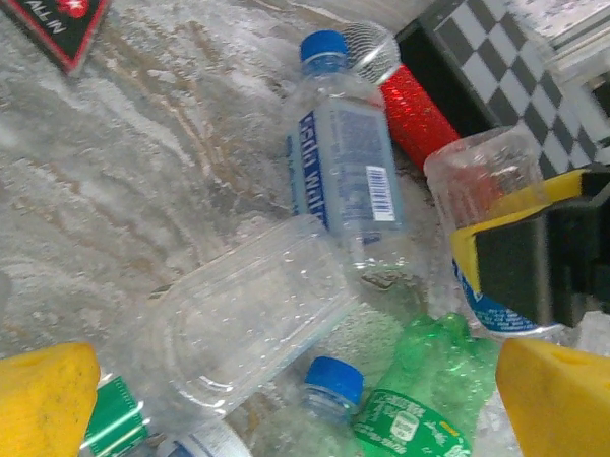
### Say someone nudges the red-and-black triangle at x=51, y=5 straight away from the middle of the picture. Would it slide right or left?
left

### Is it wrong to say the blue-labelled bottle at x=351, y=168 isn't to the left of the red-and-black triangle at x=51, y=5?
no

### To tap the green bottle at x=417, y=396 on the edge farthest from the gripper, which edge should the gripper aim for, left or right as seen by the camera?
right

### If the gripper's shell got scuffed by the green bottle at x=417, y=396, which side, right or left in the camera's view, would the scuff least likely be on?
left

